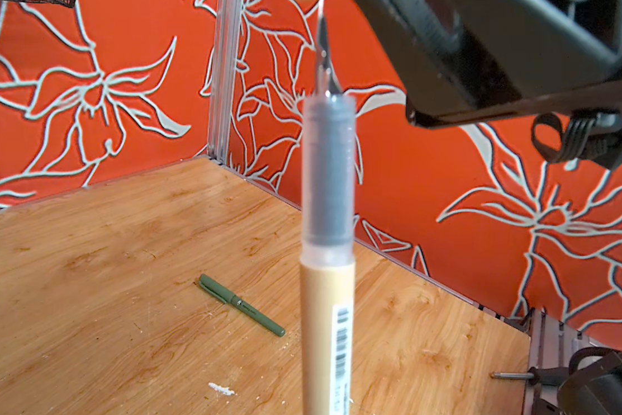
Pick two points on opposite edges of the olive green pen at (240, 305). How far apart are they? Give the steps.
Real size ≈ 13.8 cm
Opposite edges: (199, 278), (284, 335)
Apparent size = √((284 − 199)² + (335 − 278)²) = 102 px
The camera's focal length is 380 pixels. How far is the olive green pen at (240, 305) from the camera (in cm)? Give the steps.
Distance = focal length × real size ÷ apparent size = 380 × 13.8 ÷ 102 = 51.4 cm
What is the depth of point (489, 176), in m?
0.623
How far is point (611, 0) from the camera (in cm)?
8.2
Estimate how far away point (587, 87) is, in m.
0.090
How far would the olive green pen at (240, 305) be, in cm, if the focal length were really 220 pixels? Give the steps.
Distance = focal length × real size ÷ apparent size = 220 × 13.8 ÷ 102 = 29.8 cm
